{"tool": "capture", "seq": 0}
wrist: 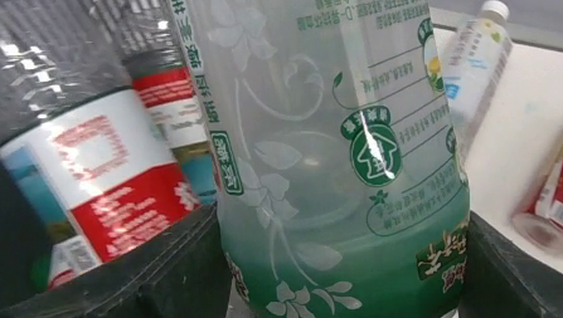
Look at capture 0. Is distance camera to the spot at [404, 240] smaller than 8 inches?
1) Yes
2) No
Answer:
1)
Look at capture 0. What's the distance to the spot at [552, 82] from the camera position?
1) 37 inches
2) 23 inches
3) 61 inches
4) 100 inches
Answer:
2)
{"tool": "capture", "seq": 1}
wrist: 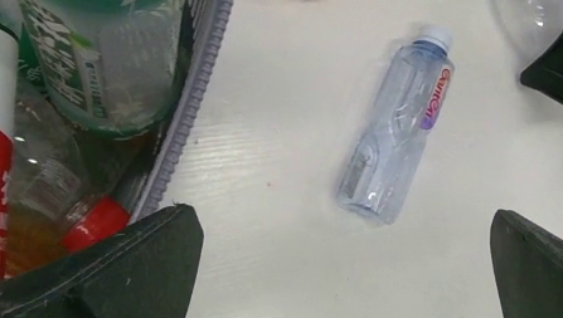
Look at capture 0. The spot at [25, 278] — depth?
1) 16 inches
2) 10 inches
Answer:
1)
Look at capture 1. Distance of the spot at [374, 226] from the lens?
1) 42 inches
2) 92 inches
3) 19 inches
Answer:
3)
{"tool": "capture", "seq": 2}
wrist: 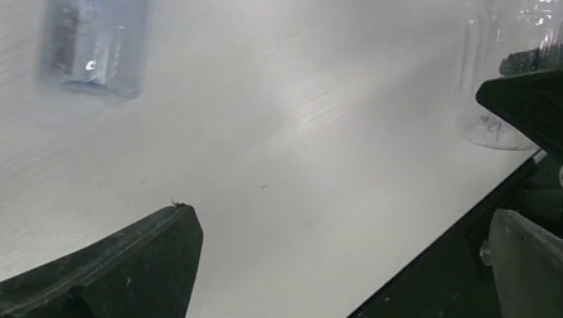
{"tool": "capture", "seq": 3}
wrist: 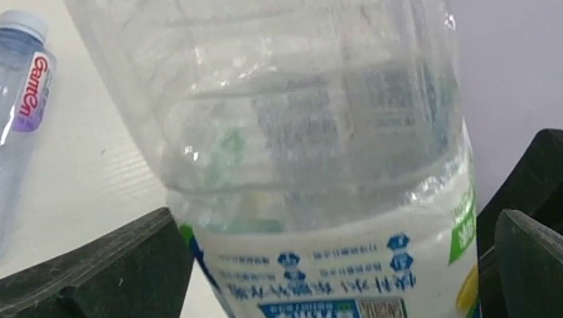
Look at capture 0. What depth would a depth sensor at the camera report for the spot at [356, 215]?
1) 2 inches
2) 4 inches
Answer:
2)
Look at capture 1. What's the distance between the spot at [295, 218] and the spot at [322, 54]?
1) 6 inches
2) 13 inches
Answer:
1)
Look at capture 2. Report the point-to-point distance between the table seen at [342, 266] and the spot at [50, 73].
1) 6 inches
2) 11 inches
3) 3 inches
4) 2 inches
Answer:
2)
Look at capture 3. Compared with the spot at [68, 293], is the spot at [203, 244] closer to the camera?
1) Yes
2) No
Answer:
2)
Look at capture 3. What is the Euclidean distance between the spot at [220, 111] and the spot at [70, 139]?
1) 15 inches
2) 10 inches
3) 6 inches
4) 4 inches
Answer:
1)
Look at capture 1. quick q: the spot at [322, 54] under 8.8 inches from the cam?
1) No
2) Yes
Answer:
1)
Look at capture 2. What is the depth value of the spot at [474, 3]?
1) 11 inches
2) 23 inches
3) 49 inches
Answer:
1)
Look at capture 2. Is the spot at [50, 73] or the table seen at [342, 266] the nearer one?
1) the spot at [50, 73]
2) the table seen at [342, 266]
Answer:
1)
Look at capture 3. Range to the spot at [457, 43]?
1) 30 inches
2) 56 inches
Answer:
1)
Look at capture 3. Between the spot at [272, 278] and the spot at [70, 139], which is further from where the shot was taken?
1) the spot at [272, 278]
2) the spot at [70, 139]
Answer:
2)
